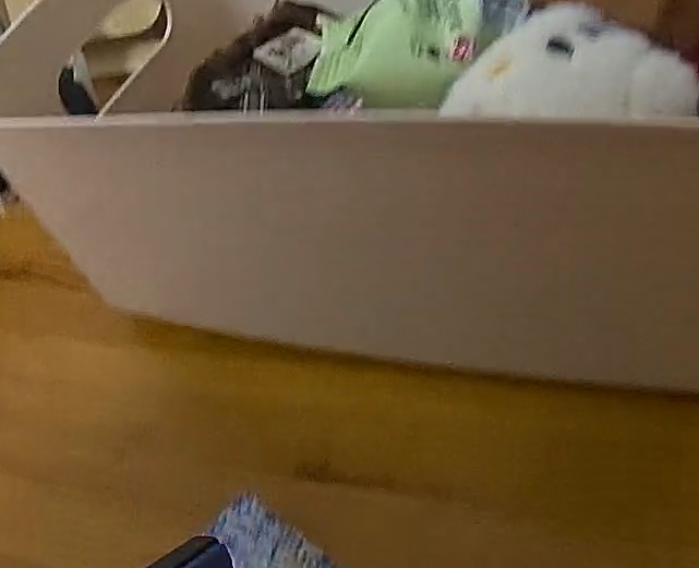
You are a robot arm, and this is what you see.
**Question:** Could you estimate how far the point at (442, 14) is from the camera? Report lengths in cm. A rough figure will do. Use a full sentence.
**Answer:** The camera sees the point at (442, 14) at a depth of 24cm.

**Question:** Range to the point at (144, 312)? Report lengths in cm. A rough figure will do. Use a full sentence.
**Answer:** Looking through the camera, the point at (144, 312) is about 31cm away.

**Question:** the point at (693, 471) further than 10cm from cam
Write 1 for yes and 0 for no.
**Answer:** 1

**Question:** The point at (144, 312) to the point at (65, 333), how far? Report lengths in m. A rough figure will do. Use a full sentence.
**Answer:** The distance from the point at (144, 312) to the point at (65, 333) is 0.06m.

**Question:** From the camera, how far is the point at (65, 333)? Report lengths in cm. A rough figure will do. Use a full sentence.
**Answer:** The point at (65, 333) is at a depth of 35cm.

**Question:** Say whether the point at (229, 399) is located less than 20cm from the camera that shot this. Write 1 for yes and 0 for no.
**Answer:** 0

